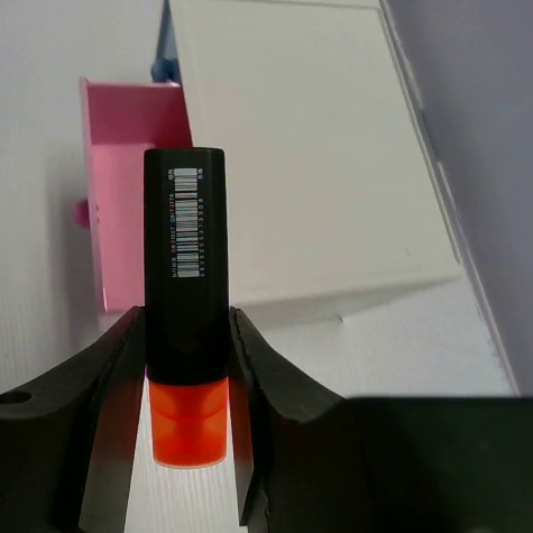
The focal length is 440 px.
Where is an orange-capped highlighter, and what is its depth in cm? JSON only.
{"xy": [185, 184], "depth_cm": 13.7}
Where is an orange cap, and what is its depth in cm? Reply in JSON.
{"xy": [187, 412], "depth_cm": 13.9}
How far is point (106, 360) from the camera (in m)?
0.098
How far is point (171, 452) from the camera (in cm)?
14.2
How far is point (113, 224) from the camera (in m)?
0.311
